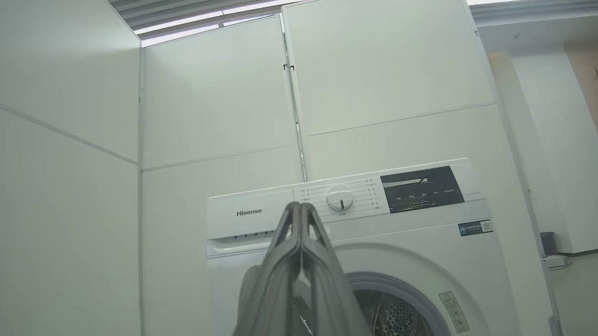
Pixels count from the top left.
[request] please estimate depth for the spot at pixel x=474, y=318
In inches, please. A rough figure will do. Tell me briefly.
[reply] The distance between the lens and the spot at pixel x=474, y=318 is 16 inches.
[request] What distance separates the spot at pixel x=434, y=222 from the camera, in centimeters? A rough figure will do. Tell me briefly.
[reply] The distance between the lens and the spot at pixel x=434, y=222 is 44 centimeters.
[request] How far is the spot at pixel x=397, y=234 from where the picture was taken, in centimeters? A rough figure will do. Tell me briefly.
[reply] Seen from the camera, the spot at pixel x=397, y=234 lies at a depth of 44 centimeters.
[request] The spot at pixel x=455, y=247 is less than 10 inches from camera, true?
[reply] no
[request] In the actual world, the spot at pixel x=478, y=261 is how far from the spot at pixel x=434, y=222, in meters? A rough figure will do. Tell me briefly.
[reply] The distance from the spot at pixel x=478, y=261 to the spot at pixel x=434, y=222 is 0.10 meters.
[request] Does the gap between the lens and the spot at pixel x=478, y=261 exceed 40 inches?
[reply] no
